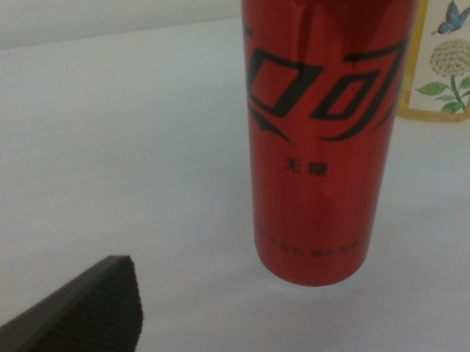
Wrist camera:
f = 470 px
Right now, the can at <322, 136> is 5.7cm from the gripper tips.
